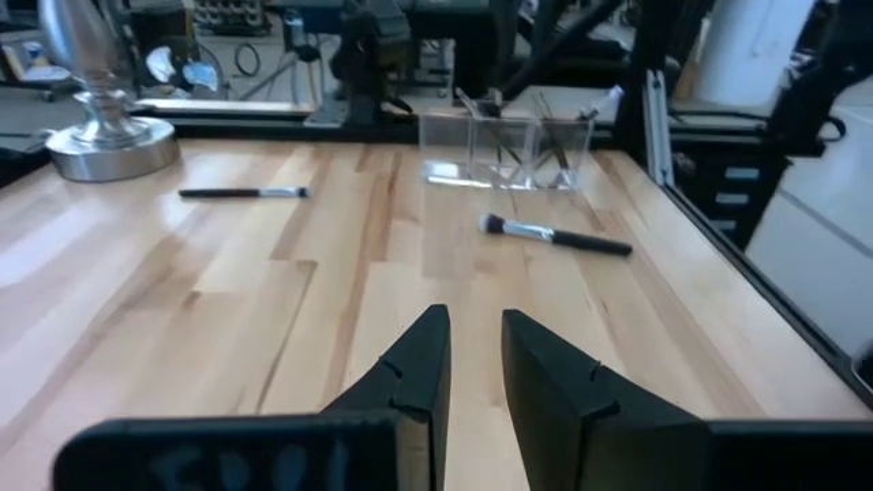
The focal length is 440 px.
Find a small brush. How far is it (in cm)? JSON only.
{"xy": [493, 224], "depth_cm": 41.7}
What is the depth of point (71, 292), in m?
0.328
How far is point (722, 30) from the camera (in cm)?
327.7
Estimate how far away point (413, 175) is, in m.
0.524
